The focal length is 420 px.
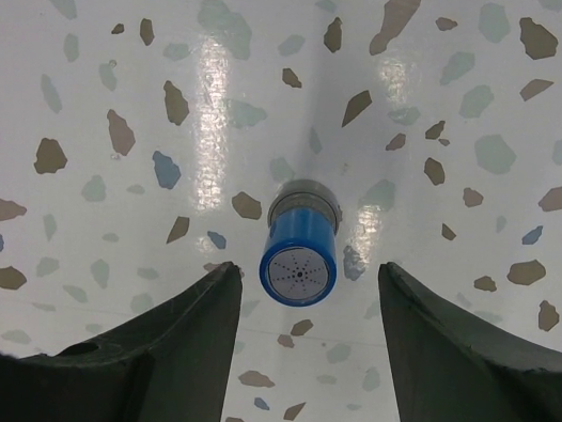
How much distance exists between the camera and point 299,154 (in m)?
0.196

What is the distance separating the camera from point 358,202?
20.1 centimetres

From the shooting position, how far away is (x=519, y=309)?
0.212 m

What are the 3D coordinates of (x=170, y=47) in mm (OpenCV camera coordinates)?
(-47, -71, 186)

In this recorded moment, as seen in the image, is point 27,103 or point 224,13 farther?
point 27,103

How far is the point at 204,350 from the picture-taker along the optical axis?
10.4 centimetres

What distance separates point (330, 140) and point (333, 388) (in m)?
0.146

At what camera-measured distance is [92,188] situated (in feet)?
0.700

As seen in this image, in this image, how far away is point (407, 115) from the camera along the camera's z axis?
185mm

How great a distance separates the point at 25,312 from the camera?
0.245 meters

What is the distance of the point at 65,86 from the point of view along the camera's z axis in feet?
0.646

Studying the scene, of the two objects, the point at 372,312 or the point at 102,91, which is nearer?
the point at 102,91

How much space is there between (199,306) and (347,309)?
0.447 feet

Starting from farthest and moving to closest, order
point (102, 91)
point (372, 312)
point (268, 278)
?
point (372, 312) > point (102, 91) > point (268, 278)

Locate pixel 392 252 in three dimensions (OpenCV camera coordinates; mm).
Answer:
(56, 21, 208)

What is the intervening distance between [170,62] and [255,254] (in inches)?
3.88

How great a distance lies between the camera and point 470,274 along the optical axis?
0.208 m

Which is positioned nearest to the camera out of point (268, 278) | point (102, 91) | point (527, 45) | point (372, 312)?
point (268, 278)

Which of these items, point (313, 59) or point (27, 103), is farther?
point (27, 103)

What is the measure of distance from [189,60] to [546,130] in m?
0.161

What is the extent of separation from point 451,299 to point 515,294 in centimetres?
3.3

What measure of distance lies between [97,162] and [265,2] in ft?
0.355

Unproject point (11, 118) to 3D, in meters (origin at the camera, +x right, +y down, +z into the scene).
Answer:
(-0.126, -0.043, 0.205)
